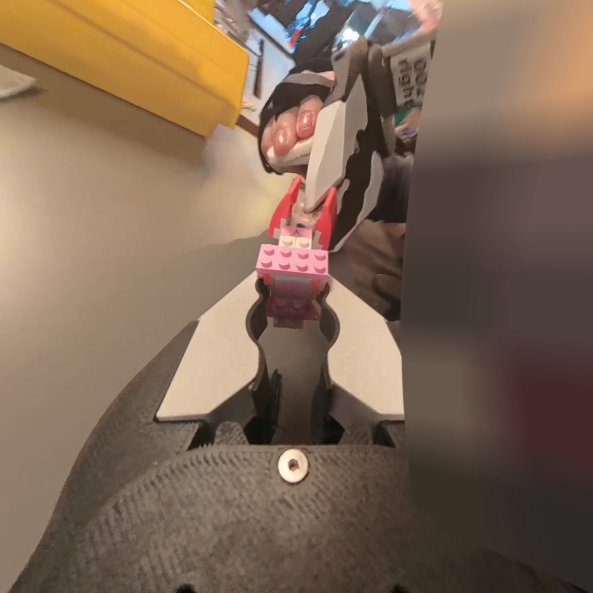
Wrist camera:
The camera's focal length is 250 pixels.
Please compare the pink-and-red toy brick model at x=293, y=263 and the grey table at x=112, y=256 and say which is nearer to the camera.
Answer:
The pink-and-red toy brick model
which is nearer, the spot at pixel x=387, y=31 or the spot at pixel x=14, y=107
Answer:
The spot at pixel x=14, y=107
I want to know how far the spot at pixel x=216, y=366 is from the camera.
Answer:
7.6 centimetres
